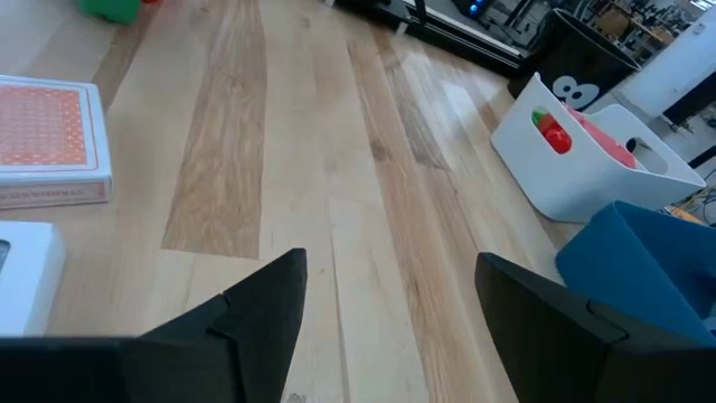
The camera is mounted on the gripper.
The gap from the gripper tips to the orange-backed card pack seen at [56, 167] is around 15.1cm.
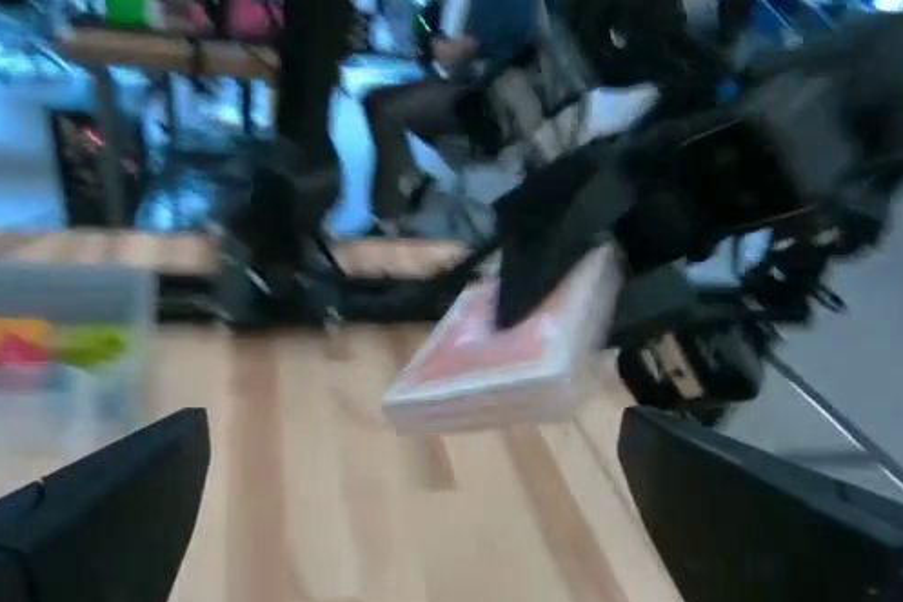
The gap from the gripper tips to the orange-backed card pack seen at [489, 379] is around 8.7cm.
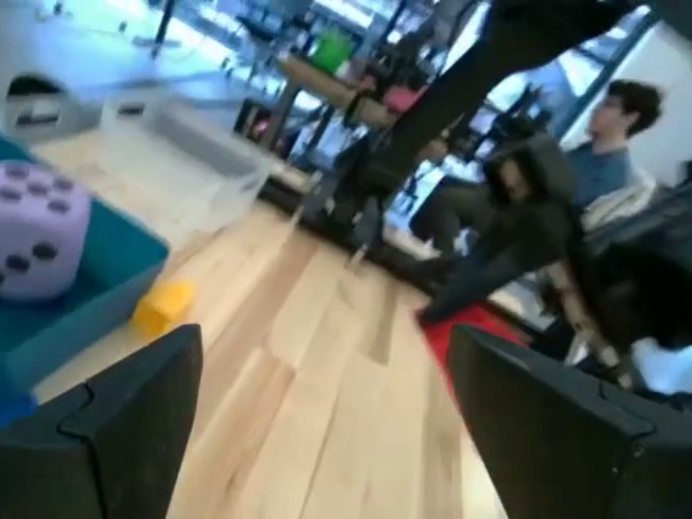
The gap from the gripper tips to the yellow brick seen at [163, 304] is around 30.0cm.
